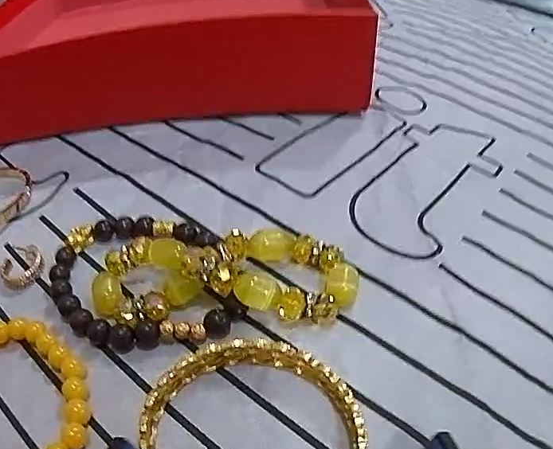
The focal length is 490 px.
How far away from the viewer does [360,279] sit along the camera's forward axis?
15.8 centimetres

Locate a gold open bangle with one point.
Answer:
(252,443)

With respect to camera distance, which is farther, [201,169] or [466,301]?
[201,169]

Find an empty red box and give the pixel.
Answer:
[153, 81]

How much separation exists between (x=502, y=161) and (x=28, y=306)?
0.202 m

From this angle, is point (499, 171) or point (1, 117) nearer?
point (499, 171)

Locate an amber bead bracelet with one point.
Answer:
[5,415]

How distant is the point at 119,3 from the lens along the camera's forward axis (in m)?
0.398

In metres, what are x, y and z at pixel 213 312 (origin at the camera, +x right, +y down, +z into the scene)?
(-0.019, 0.026, 0.144)

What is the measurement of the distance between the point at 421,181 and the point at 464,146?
3.8 centimetres

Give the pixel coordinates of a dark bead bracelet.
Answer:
[129, 284]

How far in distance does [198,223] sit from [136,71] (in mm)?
88

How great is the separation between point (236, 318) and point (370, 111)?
0.435 feet

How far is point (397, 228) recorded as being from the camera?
0.174 m

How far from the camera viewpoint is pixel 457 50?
0.297 metres

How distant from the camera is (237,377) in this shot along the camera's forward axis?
13.3 cm

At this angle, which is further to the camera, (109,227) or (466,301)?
(109,227)

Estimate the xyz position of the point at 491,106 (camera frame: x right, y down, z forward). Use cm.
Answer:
(11.3, -6.8, 24.3)

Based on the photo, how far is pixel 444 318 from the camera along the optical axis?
0.475 feet

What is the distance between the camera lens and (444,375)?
0.130 meters

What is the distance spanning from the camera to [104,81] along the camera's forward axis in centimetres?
21.7
